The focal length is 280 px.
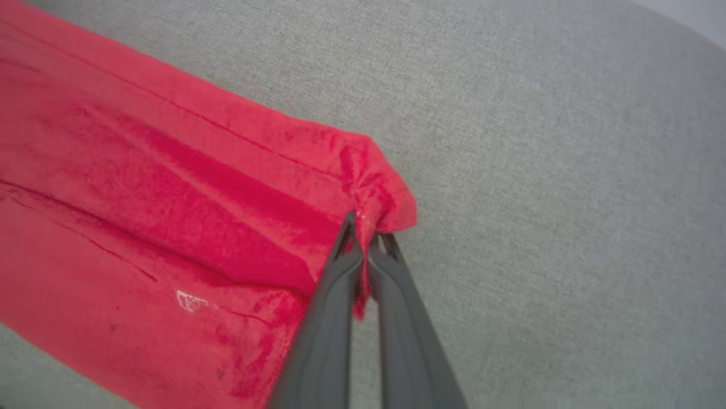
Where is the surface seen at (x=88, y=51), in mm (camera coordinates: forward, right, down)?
(179, -185, -101)

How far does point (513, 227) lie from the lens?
0.552 ft

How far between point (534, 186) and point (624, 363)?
118 millimetres

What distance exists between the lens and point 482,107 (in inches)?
7.34

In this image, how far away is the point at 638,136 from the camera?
19.0cm

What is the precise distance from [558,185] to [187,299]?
232mm

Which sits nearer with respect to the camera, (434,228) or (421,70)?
(434,228)

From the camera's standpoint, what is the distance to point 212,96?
0.579 feet

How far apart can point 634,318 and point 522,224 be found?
9.0 cm

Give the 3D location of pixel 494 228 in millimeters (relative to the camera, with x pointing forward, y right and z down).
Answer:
(168, 82, 17)

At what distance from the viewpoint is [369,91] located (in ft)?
0.607

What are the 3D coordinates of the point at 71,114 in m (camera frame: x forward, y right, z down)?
(0.173, -0.189, -0.056)

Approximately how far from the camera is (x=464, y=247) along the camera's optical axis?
6.48 inches

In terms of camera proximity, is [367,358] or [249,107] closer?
[367,358]

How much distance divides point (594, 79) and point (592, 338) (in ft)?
0.593

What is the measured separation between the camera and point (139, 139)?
0.169m

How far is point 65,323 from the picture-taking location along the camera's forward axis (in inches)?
5.85

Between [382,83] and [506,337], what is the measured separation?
0.175 metres

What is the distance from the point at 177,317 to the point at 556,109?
10.67 inches

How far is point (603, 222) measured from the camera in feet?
0.565

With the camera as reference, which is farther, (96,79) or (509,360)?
(96,79)
